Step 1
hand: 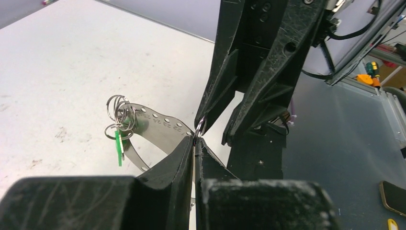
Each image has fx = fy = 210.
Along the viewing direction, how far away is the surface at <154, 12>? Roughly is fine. 804mm
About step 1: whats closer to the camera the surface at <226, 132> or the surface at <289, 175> The surface at <226, 132>
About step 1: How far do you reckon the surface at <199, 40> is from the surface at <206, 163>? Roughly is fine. 718mm
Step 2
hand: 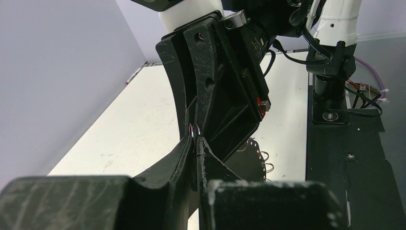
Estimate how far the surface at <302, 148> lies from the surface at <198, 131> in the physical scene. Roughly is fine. 356mm
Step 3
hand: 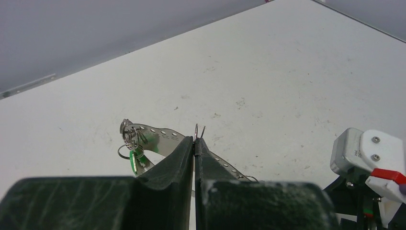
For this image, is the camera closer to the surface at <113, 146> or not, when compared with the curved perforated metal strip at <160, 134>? Nope
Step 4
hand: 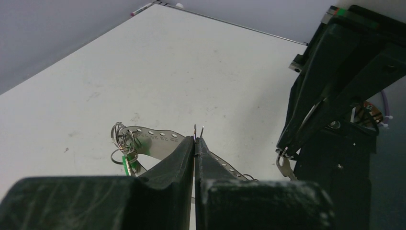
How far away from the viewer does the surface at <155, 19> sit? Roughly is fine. 779mm
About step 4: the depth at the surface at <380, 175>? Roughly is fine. 394mm
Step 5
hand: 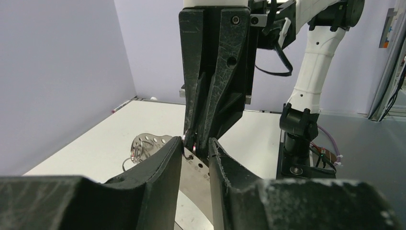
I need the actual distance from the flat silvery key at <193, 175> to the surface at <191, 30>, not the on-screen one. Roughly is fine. 120mm
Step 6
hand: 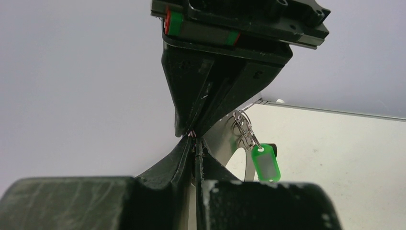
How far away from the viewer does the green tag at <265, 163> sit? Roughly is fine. 195mm
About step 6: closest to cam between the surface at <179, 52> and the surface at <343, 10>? The surface at <179, 52>
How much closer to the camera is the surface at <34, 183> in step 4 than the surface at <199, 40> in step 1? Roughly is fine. 714mm
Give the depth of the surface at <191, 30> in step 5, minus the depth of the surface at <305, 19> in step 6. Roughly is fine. 84mm
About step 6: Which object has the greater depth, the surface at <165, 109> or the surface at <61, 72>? The surface at <165, 109>
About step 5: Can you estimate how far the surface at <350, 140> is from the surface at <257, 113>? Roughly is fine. 314mm
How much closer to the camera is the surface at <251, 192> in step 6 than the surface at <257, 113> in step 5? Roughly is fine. 782mm
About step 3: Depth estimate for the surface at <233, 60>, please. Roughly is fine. 580mm
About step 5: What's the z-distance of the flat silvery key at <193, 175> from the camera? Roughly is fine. 163mm
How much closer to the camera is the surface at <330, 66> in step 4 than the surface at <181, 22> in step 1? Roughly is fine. 641mm
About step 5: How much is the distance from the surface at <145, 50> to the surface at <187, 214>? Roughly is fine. 766mm
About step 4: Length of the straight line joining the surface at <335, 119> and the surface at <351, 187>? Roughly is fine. 284mm
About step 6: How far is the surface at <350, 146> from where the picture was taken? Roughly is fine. 486mm
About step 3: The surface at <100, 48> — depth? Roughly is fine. 636mm
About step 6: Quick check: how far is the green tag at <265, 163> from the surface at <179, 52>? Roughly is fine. 148mm
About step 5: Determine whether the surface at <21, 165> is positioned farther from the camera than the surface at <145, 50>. Nope
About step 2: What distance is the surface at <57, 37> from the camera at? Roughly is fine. 664mm
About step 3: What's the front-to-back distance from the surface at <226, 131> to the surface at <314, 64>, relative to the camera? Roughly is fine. 107mm
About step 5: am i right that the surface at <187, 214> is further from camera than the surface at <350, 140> Nope
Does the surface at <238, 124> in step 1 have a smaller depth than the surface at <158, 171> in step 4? Nope
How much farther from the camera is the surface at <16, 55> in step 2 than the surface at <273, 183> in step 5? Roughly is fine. 540mm
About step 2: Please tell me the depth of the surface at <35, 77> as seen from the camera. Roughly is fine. 616mm
